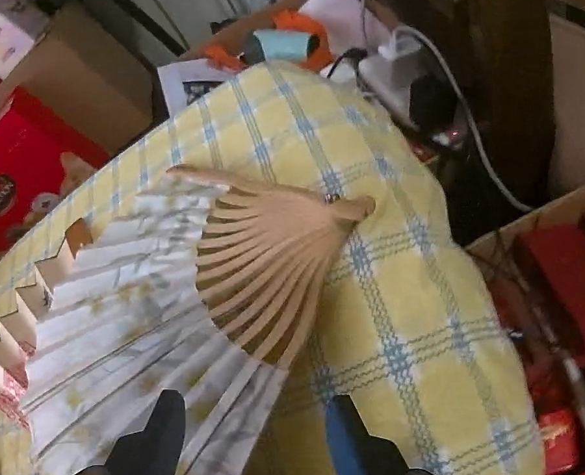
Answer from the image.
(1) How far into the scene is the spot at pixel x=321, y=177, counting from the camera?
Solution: I'd say 20.3 centimetres.
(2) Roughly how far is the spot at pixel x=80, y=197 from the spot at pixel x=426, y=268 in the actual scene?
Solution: Roughly 28.4 centimetres.
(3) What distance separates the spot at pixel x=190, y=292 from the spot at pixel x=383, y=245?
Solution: Around 8.7 centimetres, point to point.
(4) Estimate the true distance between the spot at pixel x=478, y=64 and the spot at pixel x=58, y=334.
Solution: The distance is about 40.2 centimetres.
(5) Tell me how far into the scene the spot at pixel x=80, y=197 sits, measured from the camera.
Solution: Estimated at 31.0 centimetres.
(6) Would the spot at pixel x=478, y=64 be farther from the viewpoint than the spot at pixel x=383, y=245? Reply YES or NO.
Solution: YES.
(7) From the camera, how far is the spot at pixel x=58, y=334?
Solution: Around 19.4 centimetres.
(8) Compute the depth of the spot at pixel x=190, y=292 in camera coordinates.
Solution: It's roughly 17.3 centimetres from the lens.
